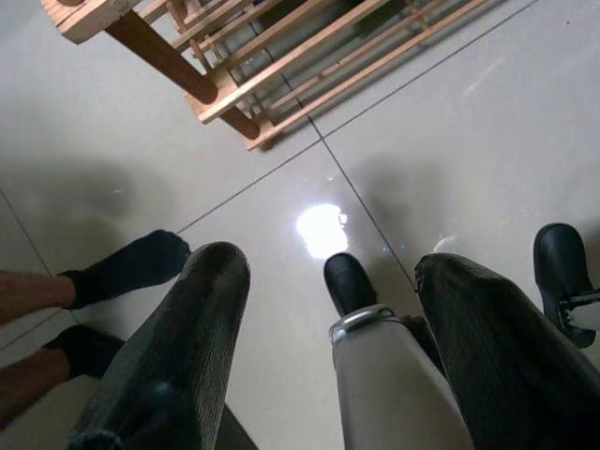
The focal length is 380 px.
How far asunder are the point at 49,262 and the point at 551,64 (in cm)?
95.2

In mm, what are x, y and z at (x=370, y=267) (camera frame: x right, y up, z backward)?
(117, -73, -658)

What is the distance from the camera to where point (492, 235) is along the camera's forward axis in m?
0.629

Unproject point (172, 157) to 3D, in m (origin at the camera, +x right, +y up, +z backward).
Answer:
(-0.234, 0.122, -0.687)

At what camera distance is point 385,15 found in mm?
606

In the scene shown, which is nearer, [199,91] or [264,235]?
[199,91]

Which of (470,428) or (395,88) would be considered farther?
(395,88)

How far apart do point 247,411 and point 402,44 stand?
70.1 centimetres

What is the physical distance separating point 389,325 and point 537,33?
1.869 feet

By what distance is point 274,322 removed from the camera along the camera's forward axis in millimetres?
692

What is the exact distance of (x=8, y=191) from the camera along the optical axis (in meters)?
0.750

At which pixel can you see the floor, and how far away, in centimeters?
(468, 141), 62.7 centimeters

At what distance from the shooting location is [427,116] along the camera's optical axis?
632mm

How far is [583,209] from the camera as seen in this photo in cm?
60.5

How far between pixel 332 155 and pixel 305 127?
2.59 inches

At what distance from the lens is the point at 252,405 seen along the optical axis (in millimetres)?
706

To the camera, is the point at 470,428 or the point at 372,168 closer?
the point at 470,428

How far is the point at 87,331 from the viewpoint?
2.408ft
